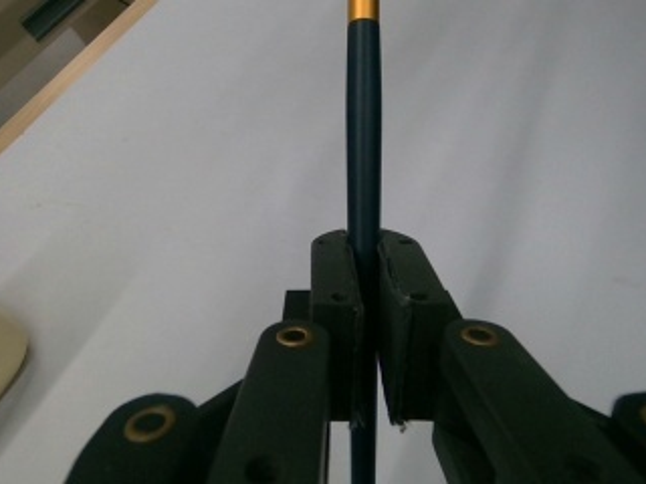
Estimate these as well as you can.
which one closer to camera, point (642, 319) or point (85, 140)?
point (642, 319)

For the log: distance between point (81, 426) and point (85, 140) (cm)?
22

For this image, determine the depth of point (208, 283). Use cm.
21

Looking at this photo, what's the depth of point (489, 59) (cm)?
24

